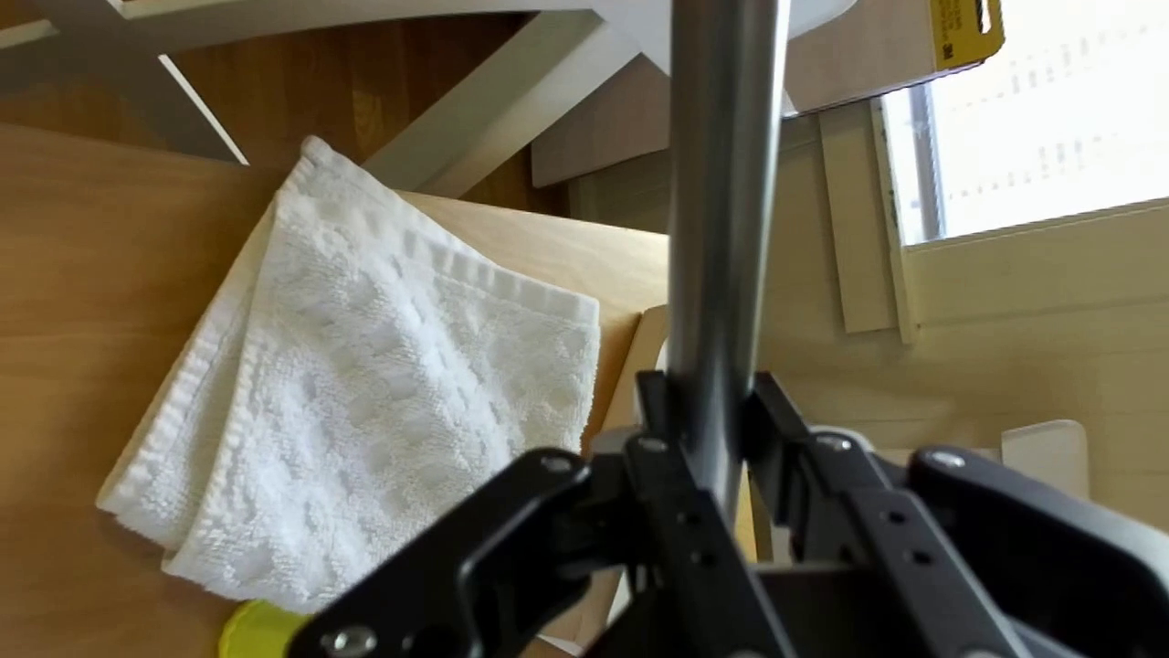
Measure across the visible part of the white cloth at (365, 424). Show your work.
Actual size: about 14.4 cm
Opposite edges: (264, 599), (468, 248)
Size in pixels = sqrt((468 - 264)^2 + (599 - 248)^2) = 406 px
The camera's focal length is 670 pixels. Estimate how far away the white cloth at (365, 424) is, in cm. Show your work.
Distance = focal length * actual size / size in pixels = 670 * 14.4 / 406 = 23.8 cm
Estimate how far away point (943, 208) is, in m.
1.031
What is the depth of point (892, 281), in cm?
105.6
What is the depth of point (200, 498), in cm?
19.7
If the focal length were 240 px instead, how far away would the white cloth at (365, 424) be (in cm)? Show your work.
Distance = focal length * actual size / size in pixels = 240 * 14.4 / 406 = 8.5 cm
